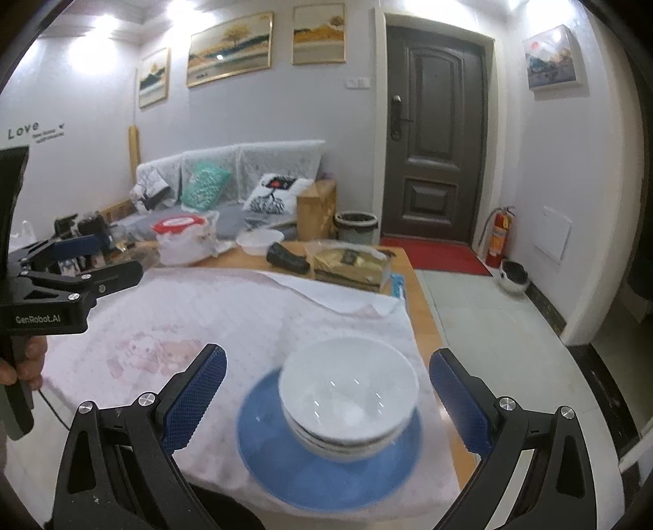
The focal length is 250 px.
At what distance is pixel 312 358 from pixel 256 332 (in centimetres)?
21.4

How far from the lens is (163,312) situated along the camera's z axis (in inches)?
17.64

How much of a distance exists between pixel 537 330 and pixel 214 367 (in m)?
1.578

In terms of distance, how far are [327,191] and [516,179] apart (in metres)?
1.484

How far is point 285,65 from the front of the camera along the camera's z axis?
4.460ft

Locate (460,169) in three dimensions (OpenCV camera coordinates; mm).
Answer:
(1144, -914, 1758)

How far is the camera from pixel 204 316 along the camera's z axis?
1.468 ft

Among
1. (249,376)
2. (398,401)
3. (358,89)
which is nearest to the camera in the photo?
(398,401)

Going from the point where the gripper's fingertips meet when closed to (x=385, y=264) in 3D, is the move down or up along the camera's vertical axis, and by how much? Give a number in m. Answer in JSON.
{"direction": "up", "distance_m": 0.064}

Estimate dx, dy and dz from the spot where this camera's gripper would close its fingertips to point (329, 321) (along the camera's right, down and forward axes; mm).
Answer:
(6, 41, 312)

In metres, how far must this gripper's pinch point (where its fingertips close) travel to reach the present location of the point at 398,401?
0.111

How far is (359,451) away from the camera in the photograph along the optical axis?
6.39 inches

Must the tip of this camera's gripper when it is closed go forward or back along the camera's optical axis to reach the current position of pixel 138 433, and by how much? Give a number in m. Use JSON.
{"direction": "back", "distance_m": 0.081}

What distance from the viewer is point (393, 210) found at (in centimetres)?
202.6

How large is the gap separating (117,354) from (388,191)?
80.59 inches

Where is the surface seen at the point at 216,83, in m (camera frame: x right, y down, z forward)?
(-0.895, -1.595, 1.447)

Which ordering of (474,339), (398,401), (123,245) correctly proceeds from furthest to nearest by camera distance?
(474,339) > (123,245) > (398,401)

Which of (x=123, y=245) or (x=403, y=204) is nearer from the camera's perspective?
(x=123, y=245)

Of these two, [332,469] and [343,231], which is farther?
[343,231]

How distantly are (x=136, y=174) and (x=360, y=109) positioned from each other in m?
2.105

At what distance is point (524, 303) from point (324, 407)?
1656 mm

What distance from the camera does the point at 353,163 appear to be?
5.555 feet

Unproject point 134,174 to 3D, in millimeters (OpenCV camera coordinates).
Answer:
(-1909, -1036, 1820)

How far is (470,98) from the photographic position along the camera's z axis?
1426 mm

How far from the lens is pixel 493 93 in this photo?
49.37 inches

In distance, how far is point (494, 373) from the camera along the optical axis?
0.836m
